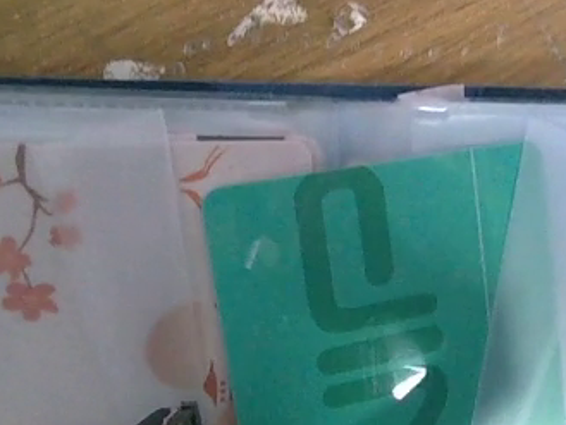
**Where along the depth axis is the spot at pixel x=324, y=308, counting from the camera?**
10.0 cm

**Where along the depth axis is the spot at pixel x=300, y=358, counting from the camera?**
10.0 cm

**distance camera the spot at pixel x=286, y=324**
10.0 cm

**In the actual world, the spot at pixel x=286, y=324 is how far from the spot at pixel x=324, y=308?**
0.6 cm

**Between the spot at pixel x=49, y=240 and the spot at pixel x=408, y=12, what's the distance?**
6.6 cm

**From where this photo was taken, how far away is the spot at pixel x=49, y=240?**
9.4 cm

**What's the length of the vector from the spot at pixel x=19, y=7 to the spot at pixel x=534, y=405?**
10.0 cm

